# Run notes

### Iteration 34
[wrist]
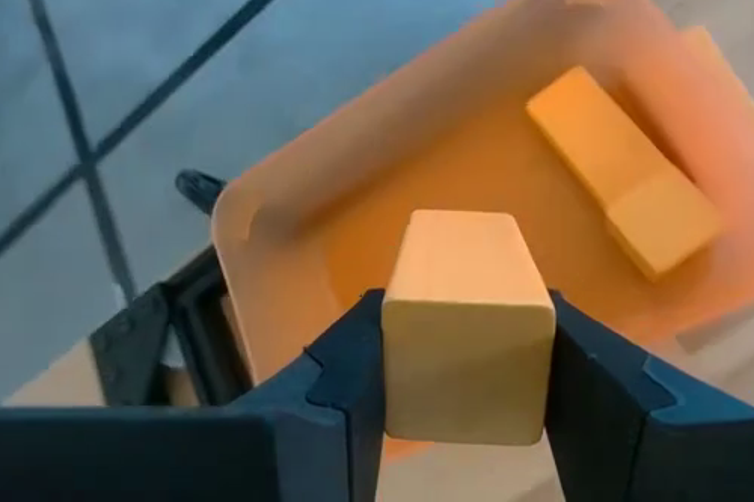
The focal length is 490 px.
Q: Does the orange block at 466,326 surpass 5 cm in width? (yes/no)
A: No.

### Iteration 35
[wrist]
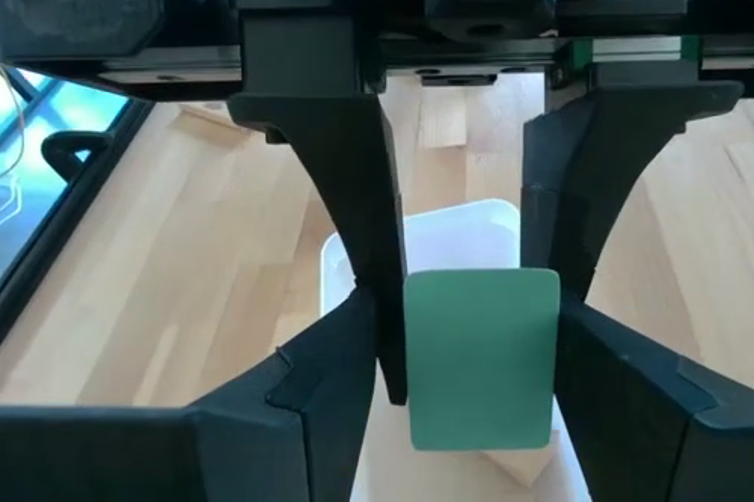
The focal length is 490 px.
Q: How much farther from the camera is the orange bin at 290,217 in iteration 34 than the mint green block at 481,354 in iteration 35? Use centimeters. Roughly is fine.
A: 15 cm.
